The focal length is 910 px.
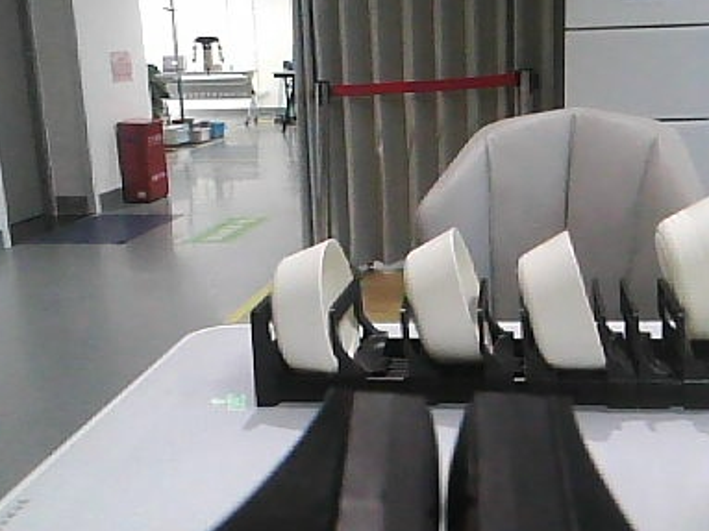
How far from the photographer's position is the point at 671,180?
4.607 feet

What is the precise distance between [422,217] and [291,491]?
1420mm

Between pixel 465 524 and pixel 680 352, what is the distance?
0.675m

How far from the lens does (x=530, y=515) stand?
0.089 metres

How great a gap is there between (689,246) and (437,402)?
0.756ft

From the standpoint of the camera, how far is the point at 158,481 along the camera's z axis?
629mm

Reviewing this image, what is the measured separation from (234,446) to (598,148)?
1022mm

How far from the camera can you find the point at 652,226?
1410 mm

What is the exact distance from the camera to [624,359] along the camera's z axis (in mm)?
730

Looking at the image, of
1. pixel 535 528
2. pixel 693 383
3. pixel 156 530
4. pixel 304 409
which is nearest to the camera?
pixel 535 528

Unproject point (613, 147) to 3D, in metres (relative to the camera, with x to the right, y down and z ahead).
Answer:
(0.433, -0.199, 1.485)

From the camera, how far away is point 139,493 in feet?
2.022

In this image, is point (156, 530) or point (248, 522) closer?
point (248, 522)

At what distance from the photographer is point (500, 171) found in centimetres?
154.4

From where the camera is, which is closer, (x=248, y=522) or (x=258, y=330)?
(x=248, y=522)

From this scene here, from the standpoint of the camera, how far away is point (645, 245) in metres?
1.426

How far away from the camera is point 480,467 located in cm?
9.6

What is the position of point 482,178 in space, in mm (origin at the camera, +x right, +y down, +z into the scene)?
(218, -149, 1536)

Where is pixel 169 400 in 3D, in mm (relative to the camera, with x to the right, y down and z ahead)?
(-151, 111, 769)

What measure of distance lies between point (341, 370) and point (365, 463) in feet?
2.085

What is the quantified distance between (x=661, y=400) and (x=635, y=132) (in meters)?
0.885

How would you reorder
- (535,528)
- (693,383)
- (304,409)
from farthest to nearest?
(304,409) > (693,383) > (535,528)

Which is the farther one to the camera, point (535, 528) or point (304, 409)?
point (304, 409)
